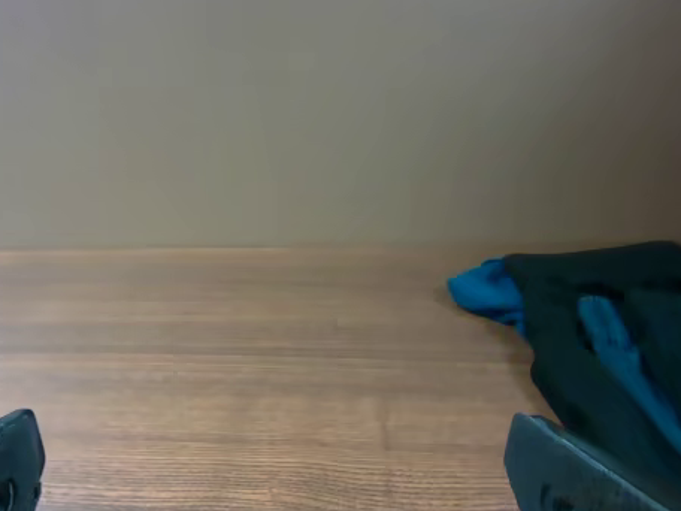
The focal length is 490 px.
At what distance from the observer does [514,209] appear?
631 mm

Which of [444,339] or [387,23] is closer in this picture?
[444,339]

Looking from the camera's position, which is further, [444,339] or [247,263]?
[247,263]

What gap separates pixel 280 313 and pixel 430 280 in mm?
181

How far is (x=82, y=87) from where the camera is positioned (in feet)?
1.68

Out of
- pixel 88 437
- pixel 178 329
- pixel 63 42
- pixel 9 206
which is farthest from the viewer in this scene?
pixel 9 206

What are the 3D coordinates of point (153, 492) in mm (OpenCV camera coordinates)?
(-118, 149, 291)

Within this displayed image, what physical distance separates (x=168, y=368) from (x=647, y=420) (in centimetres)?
35.1

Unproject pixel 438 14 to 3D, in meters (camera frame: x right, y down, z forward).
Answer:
(0.099, -0.249, 0.514)

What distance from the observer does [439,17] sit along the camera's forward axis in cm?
51.6

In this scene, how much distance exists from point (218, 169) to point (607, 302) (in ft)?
1.37

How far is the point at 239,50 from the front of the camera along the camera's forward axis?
0.51 metres

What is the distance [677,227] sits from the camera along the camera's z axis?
2.160 ft

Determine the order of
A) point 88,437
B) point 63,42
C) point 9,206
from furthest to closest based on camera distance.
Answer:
point 9,206 > point 63,42 > point 88,437

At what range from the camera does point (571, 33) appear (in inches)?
21.11

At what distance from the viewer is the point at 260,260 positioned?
0.59 meters

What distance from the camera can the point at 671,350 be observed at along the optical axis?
1.188ft

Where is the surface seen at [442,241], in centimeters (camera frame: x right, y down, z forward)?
(12.9, -1.8, 64.3)

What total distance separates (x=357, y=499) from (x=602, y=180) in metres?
0.50

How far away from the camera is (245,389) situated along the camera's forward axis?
383 millimetres

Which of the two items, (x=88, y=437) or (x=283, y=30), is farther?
(x=283, y=30)

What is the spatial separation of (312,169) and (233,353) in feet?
0.83

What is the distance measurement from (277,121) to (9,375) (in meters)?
0.37
